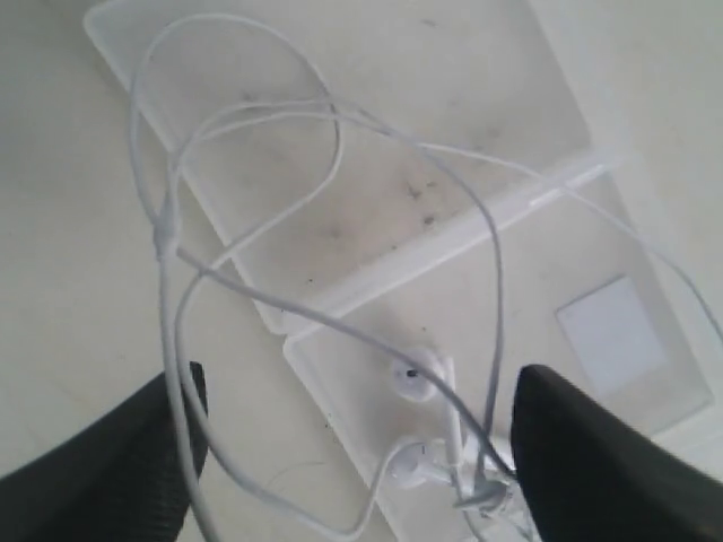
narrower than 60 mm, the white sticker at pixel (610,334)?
Yep.
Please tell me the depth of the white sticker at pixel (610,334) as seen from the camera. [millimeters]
Roughly 175 mm.
